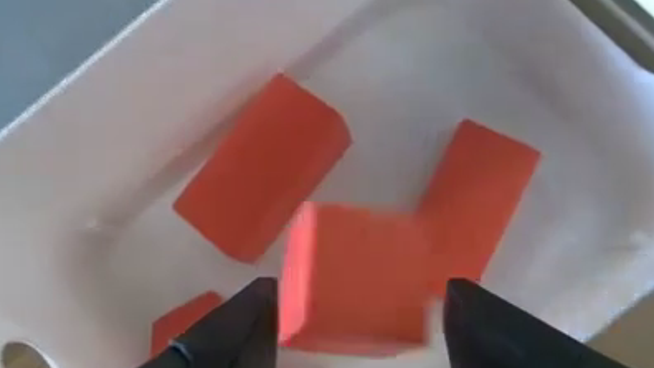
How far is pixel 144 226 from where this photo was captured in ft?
0.693

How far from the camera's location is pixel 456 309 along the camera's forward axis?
98 mm

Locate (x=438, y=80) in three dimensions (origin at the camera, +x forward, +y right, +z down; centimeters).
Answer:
(20.8, 4.3, -4.0)

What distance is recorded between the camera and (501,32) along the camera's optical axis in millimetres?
198

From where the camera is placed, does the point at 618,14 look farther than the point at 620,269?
No

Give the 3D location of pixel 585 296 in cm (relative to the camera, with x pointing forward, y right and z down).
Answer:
(17.6, 8.6, 3.7)

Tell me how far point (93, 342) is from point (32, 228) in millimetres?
45

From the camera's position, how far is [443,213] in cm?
18.2

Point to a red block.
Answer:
[355, 281]

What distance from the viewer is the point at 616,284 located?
153 mm

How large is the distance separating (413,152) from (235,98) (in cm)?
6.9

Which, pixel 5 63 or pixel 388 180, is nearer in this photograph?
pixel 388 180

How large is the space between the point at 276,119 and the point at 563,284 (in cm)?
11.6

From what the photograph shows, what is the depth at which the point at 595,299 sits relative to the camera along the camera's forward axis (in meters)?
0.155

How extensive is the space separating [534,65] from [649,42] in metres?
0.055

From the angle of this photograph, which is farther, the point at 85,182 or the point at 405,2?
the point at 405,2

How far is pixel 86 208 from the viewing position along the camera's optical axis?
0.628 ft

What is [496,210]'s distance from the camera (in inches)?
7.13
